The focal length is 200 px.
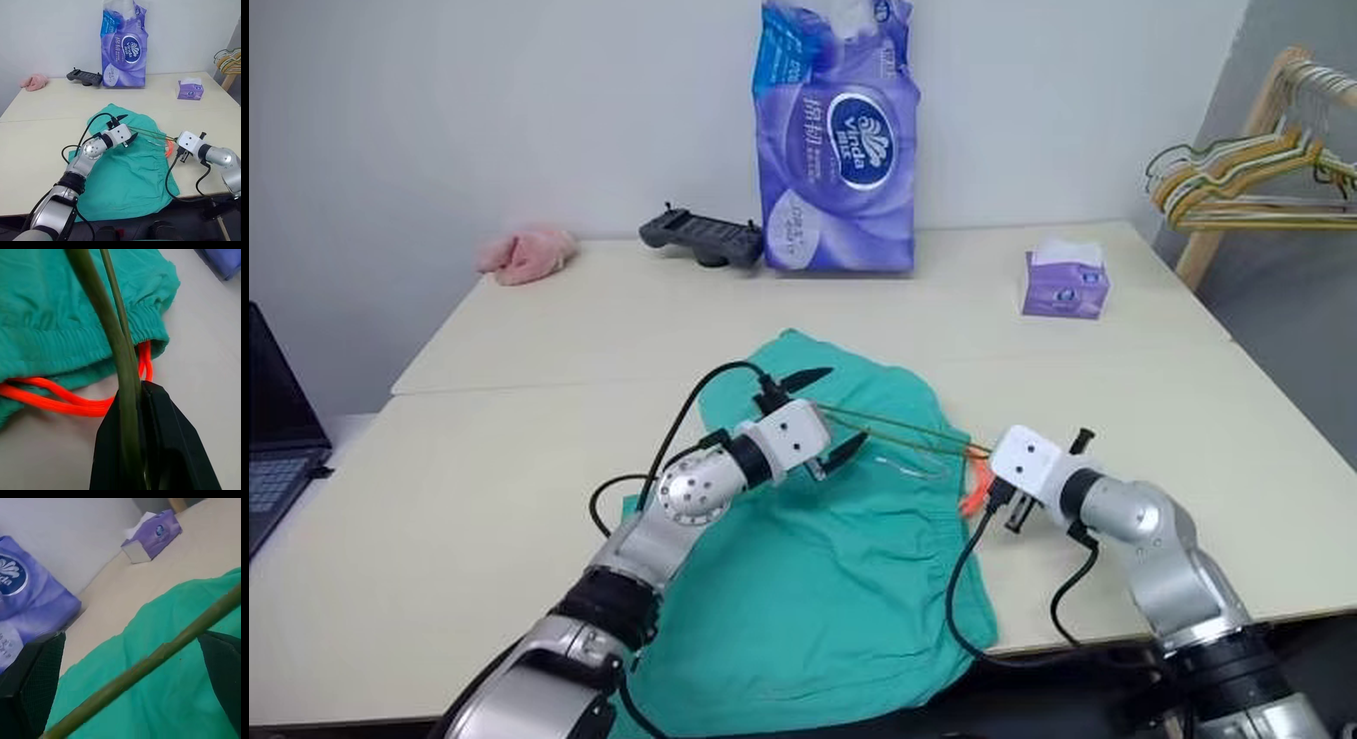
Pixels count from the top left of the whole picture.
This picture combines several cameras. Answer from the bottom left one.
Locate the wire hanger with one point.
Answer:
[176, 643]

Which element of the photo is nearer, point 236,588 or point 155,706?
point 236,588

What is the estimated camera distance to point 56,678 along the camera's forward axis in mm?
88

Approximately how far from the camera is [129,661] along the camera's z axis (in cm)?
19.0

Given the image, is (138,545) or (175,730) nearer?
(175,730)

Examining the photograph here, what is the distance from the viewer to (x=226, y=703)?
0.259ft

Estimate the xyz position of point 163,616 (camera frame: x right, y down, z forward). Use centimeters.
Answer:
(4.4, -0.2, 20.4)

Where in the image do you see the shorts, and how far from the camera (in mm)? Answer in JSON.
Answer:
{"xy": [181, 699], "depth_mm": 122}

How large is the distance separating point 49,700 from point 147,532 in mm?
453

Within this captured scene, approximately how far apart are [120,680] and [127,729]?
8.8cm

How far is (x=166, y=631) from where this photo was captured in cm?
18.3

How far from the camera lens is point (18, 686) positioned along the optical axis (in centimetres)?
5.8

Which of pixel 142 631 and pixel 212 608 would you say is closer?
pixel 212 608

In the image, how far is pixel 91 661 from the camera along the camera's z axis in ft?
0.80

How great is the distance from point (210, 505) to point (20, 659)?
1.925 ft

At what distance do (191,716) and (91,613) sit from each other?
0.36 metres

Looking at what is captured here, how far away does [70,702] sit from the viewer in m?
0.20

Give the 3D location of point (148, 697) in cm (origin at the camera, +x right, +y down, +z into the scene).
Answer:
(2.0, 5.7, 14.2)

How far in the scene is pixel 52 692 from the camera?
0.268ft
